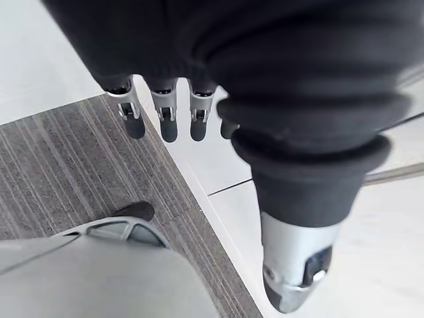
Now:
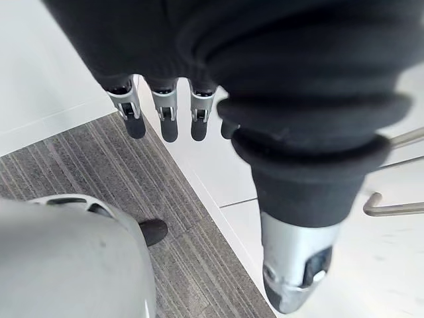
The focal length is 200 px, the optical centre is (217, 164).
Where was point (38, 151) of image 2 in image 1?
[25, 126]
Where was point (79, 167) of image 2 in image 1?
[67, 146]
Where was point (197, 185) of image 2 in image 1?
[187, 173]
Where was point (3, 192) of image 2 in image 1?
out of view
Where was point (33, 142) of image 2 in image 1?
[21, 117]
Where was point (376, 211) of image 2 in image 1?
hidden
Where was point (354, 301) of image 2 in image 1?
[335, 293]
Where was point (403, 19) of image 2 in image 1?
on the gripper
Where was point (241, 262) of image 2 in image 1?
[228, 254]
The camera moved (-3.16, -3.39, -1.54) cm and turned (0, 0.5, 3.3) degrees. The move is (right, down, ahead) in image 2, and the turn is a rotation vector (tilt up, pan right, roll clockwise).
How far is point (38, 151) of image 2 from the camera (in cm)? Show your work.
Match in image 1: (25, 126)
Lens distortion: small
Corrected for the turn = (25, 126) rotated by (0, -0.5, -3.3) degrees = (20, 137)
Disparity in x = 20 − 38 = -18 px
Pixels from centre = 20 − 217 = -197 px
Depth = (focal length × move right − pixels from centre × move ahead) / disparity = (200 × (-3.16) − (-197) × (-1.54)) / (-18) = (-632 − 303.38) / (-18) = -935.38 / (-18) = 52.0 cm
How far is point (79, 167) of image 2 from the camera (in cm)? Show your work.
Match in image 1: (67, 146)
Lens distortion: small
Corrected for the turn = (67, 146) rotated by (0, -0.5, -3.3) degrees = (63, 155)
Disparity in x = 63 − 79 = -16 px
Pixels from centre = 63 − 217 = -154 px
Depth = (focal length × move right − pixels from centre × move ahead) / disparity = (200 × (-3.16) − (-154) × (-1.54)) / (-16) = (-632 − 237.16) / (-16) = -869.16 / (-16) = 54.3 cm
